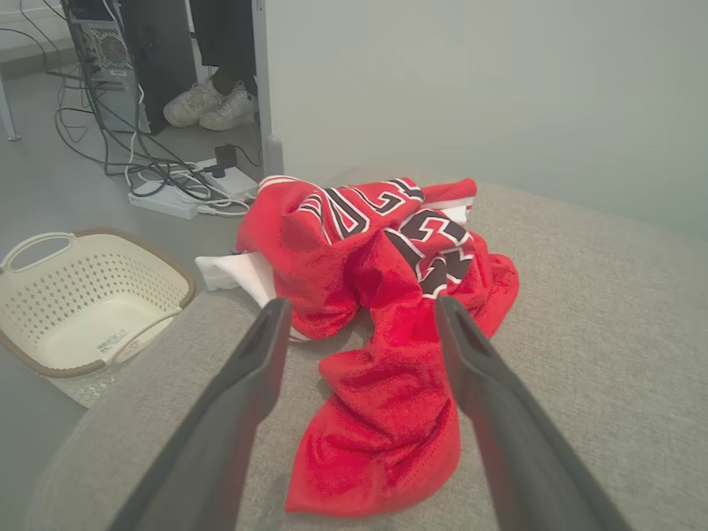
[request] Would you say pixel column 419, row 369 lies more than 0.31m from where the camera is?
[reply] No
